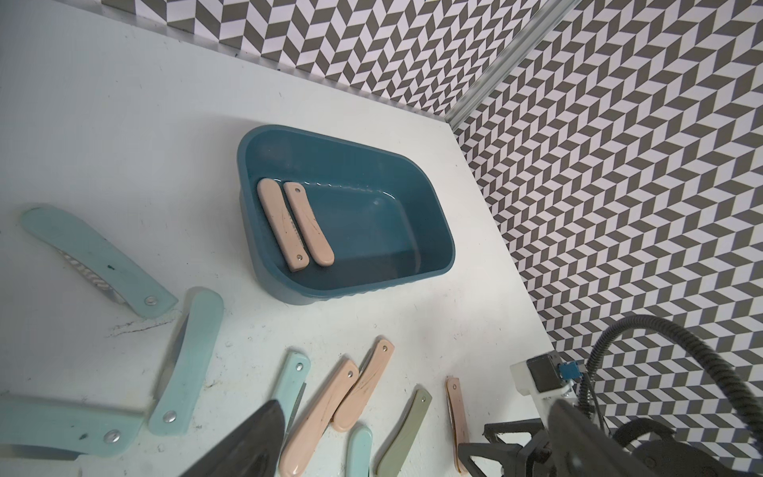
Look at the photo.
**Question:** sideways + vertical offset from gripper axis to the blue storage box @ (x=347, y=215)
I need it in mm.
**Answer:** left 77 mm, then down 31 mm

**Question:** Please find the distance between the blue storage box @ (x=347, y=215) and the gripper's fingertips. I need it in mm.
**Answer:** 295 mm

